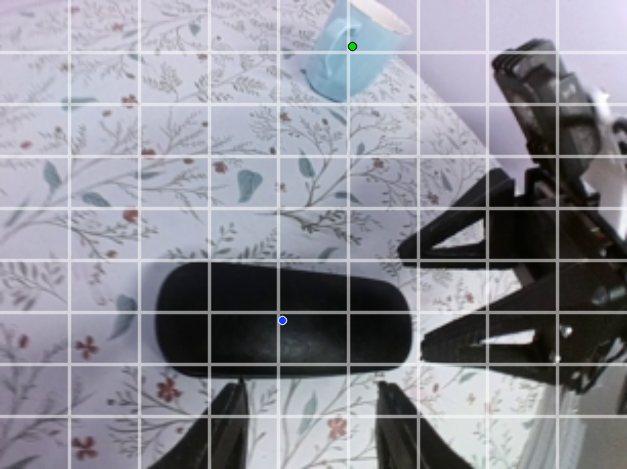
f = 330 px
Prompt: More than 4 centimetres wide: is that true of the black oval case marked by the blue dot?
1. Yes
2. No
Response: 1

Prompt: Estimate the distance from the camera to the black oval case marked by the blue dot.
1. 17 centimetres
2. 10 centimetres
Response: 1

